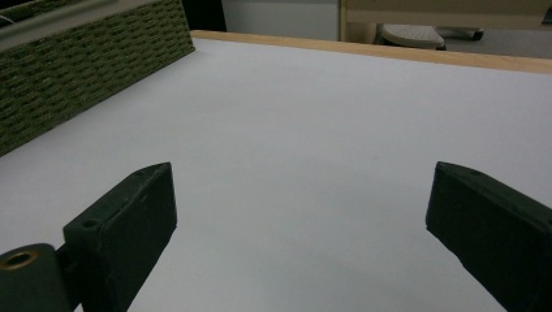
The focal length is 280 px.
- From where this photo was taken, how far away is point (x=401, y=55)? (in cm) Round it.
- 46 cm
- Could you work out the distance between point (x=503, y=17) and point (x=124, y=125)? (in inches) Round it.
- 55 in
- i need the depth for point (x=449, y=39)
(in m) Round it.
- 1.77 m
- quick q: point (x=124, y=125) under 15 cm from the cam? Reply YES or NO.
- NO
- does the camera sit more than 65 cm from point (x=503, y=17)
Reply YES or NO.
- YES
